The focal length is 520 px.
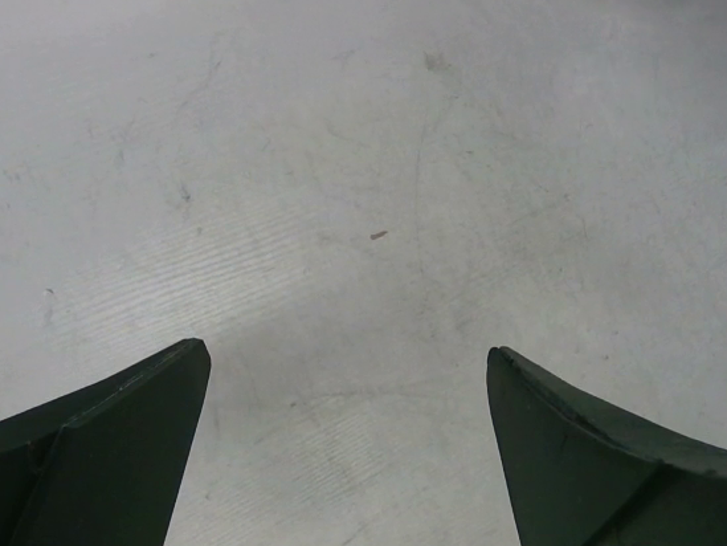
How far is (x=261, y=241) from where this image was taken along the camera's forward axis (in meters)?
0.33

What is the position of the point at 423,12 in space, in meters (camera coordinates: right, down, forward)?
(0.042, -0.182, 0.372)

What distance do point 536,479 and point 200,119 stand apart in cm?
29.7

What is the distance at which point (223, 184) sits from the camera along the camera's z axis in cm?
32.9

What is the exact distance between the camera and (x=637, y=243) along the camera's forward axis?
1.302ft

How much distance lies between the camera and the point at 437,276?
357mm

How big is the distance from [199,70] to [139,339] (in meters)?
0.17

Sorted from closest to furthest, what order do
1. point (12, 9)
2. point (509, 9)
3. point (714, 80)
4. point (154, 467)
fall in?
point (154, 467), point (12, 9), point (509, 9), point (714, 80)

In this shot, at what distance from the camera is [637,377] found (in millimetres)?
387

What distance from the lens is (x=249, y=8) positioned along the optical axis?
1.127 ft

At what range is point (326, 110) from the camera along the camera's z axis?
1.145 ft

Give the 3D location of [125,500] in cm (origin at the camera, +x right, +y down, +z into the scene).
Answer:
(-4.7, 4.5, 9.9)

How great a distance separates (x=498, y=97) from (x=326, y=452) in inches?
10.81

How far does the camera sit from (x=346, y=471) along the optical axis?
33.2 centimetres

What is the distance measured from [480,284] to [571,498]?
282mm

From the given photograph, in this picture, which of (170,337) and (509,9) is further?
(509,9)

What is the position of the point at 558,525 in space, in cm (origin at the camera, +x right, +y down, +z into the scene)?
(3.6, 4.6, 9.3)

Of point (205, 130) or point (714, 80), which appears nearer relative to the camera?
point (205, 130)

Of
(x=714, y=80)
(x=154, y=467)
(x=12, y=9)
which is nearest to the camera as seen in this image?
(x=154, y=467)

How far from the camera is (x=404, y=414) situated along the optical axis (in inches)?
13.53

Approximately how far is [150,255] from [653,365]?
1.206 feet

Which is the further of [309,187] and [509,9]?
[509,9]

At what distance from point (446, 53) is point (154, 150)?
21.0 centimetres
